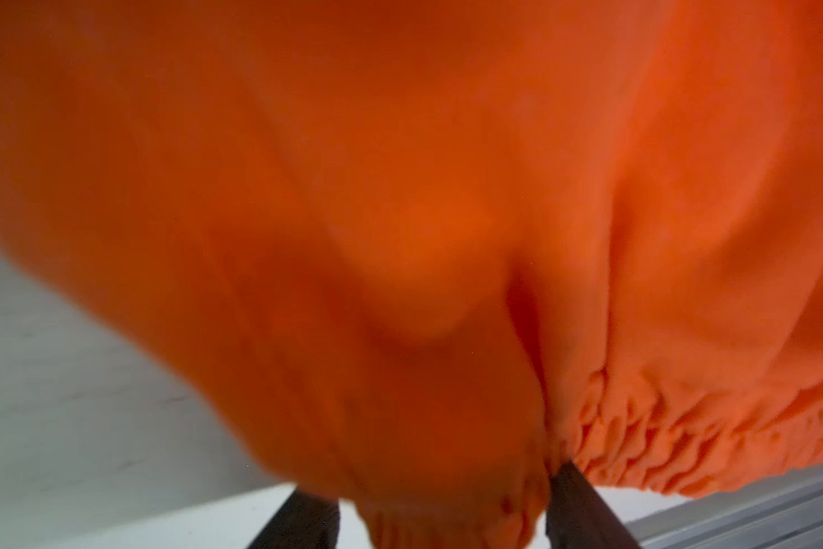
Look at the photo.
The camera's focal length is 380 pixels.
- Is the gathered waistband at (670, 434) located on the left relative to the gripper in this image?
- Nope
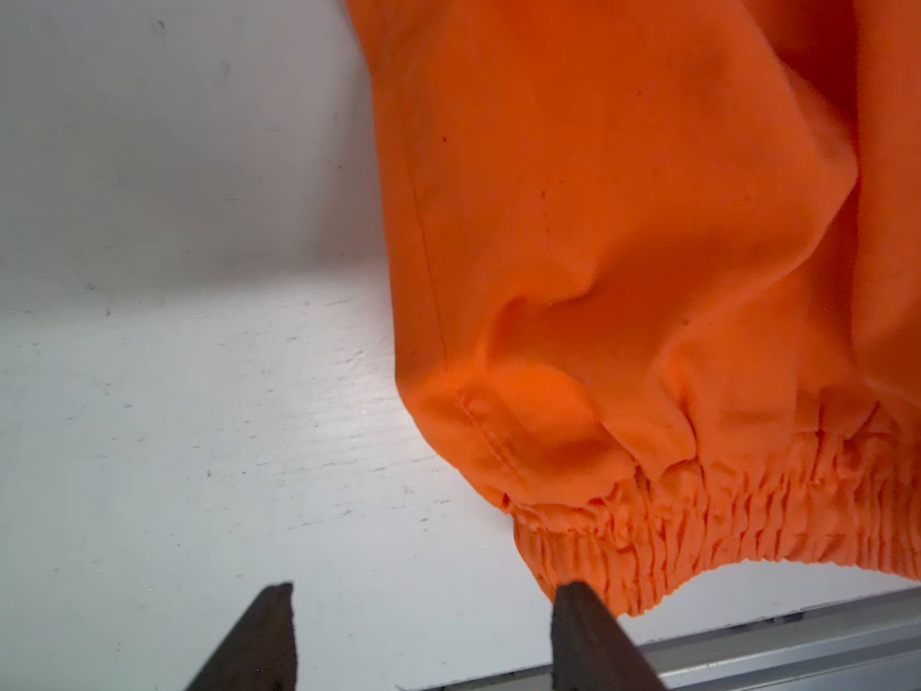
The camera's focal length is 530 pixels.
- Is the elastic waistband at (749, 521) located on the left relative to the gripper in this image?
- Nope
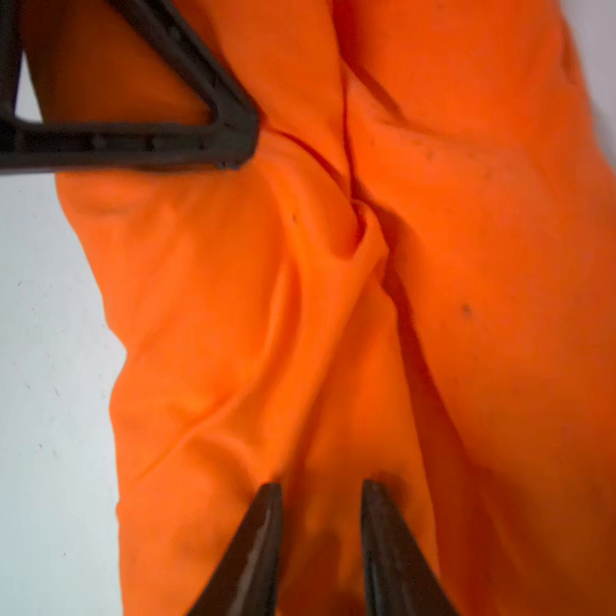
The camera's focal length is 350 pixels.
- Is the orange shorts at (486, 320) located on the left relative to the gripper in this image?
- Nope
